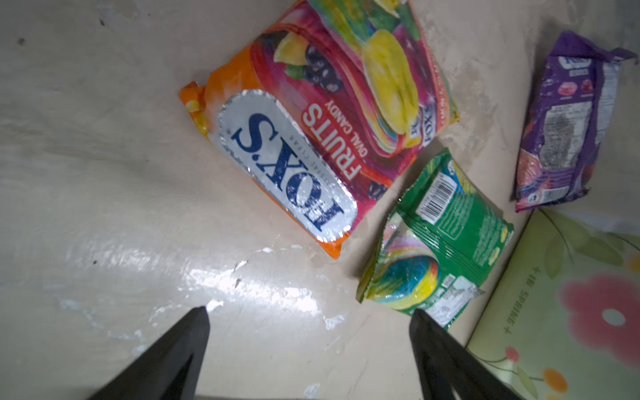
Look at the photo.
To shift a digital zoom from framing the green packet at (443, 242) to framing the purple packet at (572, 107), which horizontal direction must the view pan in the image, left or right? Right.
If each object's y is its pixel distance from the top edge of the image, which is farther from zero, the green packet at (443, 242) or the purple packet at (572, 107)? The green packet.
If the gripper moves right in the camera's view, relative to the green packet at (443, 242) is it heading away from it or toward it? Toward it.
